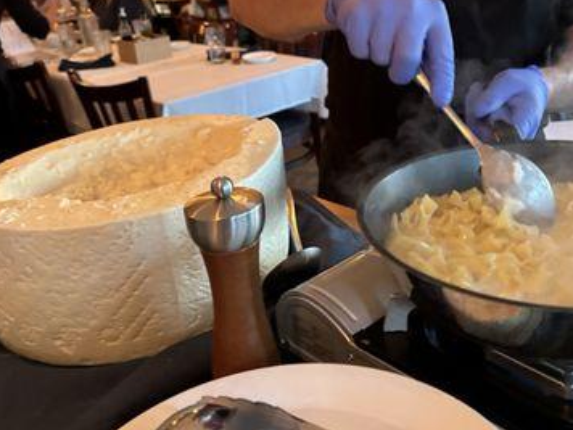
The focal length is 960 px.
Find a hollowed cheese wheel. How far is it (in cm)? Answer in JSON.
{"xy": [111, 235], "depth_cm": 81.1}
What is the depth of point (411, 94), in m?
1.280
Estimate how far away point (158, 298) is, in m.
0.846
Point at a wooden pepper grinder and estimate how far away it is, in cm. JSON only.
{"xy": [234, 274], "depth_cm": 72.9}
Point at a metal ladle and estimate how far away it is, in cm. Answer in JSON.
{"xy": [507, 174], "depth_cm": 85.0}
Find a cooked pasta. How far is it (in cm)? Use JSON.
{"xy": [572, 250], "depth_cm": 79.2}
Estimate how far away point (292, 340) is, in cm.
83.4
